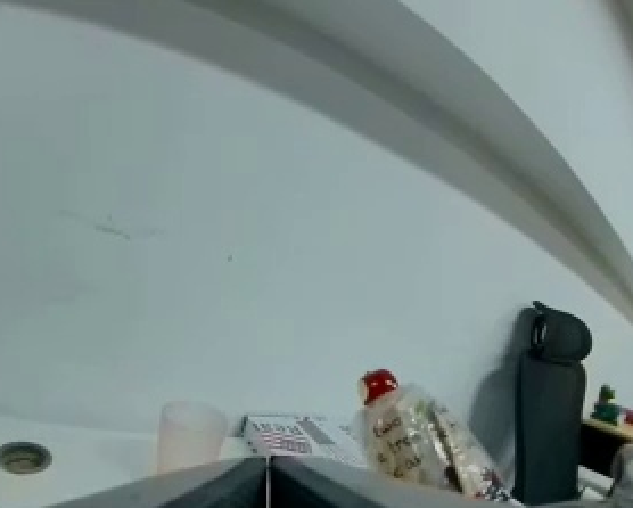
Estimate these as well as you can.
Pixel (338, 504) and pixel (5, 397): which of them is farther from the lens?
Pixel (5, 397).

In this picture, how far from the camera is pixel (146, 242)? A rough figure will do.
442 mm.

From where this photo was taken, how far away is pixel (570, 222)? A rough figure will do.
1177 mm.

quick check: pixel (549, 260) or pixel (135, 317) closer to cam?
Pixel (135, 317).

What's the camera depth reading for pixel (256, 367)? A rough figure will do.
536 mm.

